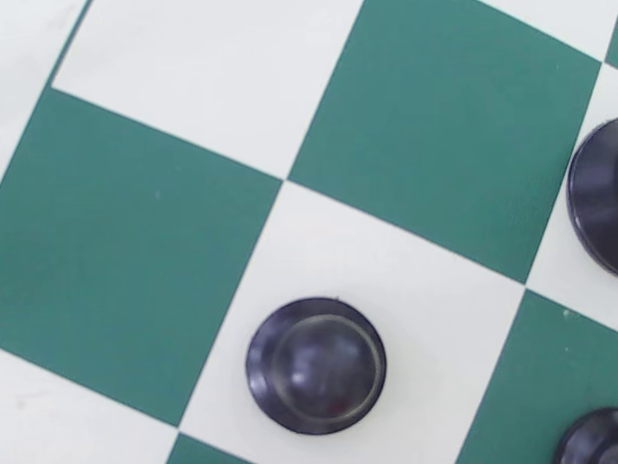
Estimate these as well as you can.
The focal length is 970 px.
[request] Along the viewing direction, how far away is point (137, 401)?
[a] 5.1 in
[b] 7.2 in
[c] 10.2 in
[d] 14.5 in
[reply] a
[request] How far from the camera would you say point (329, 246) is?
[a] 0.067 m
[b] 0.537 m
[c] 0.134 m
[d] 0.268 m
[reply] c
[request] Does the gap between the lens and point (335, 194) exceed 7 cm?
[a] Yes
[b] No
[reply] a
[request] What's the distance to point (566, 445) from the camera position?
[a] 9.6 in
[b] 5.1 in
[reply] b
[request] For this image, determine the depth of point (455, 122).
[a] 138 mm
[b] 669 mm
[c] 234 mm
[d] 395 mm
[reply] a
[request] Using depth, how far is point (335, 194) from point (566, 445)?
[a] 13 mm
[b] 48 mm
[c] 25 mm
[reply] b
